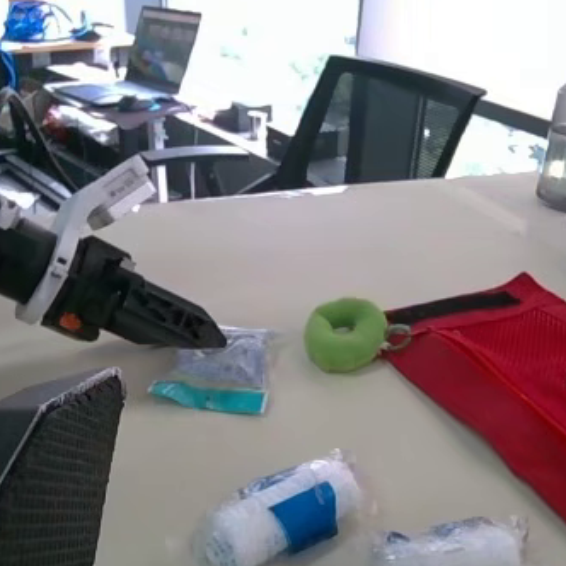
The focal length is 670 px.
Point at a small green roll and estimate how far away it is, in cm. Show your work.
Position in the image: (345, 331)
Endpoints: (304, 334), (384, 334)
Apparent size = 384 - 304 = 80 px
Real size ≈ 5.7 cm
Distance from the camera = focal length * real size / apparent size = 670 * 5.7 / 80 = 47.7 cm
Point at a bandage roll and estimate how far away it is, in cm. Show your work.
Position in the image: (287, 510)
Endpoints: (192, 552), (355, 482)
Apparent size = sqrt((355 - 192)^2 + (552 - 482)^2) = 177 px
Real size ≈ 8.9 cm
Distance from the camera = focal length * real size / apparent size = 670 * 8.9 / 177 = 33.7 cm
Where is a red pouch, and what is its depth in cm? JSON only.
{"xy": [491, 353], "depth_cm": 46.3}
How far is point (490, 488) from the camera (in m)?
0.37
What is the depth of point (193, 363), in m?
0.46
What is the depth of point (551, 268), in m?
0.62
